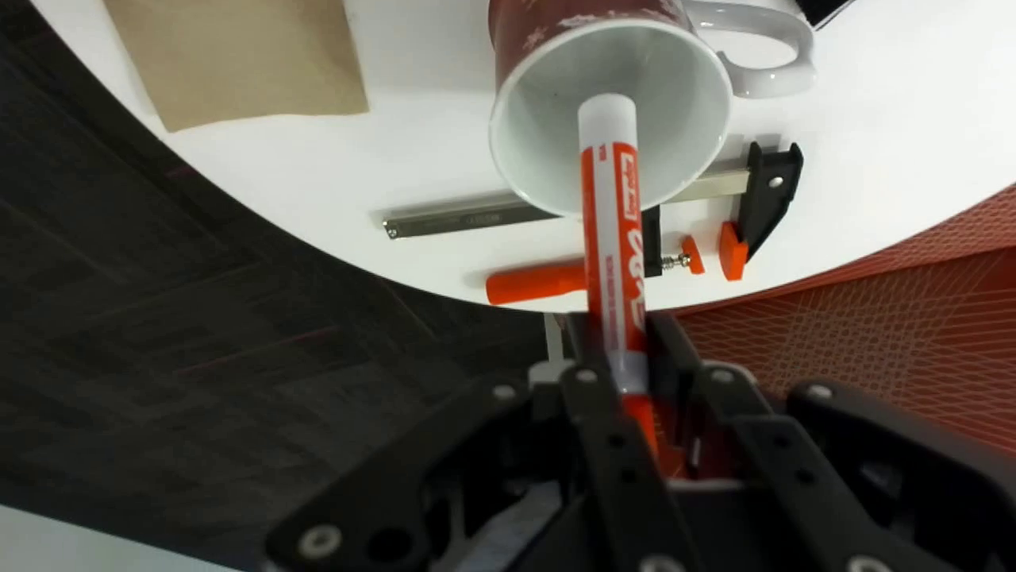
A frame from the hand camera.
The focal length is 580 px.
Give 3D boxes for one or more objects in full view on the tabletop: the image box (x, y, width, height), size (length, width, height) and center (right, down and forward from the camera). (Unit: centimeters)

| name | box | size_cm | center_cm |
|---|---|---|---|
| black object | [737, 142, 66, 119] | [8.2, 2.8, 2.2] | [16.2, -5.7, 37.1] |

